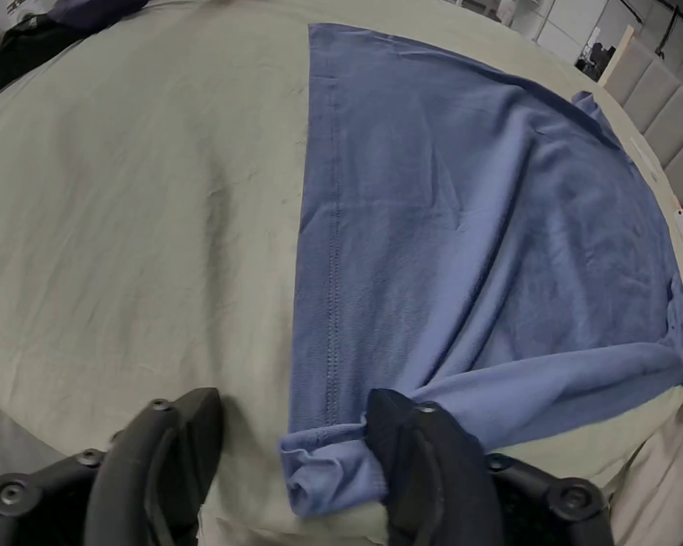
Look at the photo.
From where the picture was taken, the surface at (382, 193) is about 0.155 m away.
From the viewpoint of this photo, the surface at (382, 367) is 0.118 m away.
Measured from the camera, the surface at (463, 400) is 0.121 m away.
